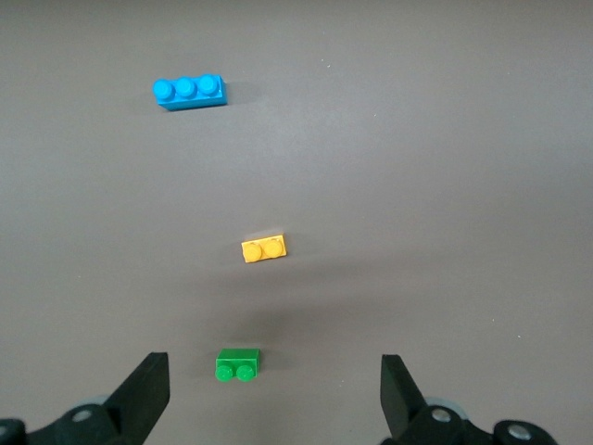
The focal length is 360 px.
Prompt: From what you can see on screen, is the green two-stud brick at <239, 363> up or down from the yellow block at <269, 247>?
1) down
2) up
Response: 1)

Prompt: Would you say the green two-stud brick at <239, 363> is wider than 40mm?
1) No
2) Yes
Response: 2)

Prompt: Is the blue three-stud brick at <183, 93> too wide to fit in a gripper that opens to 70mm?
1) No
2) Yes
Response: 1)

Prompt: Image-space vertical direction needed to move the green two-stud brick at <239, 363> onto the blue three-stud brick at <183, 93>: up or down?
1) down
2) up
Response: 2)

